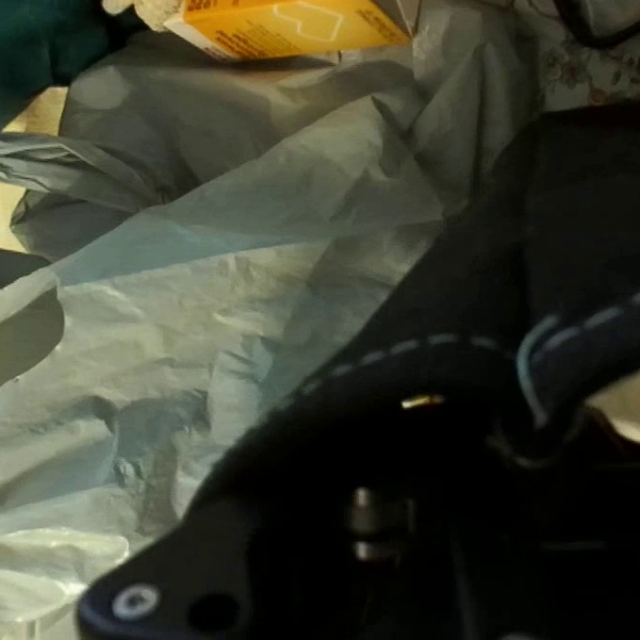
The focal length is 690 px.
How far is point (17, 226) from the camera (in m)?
0.42
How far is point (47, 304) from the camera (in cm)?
29.0
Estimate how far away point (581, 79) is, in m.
0.33
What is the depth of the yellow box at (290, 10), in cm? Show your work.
Real span: about 12.3 cm
Endpoints: (181, 10), (418, 10)
Span in pixels = 418 - 181 = 237 px
Distance = focal length * real span / span in pixels = 690 * 12.3 / 237 = 35.8 cm
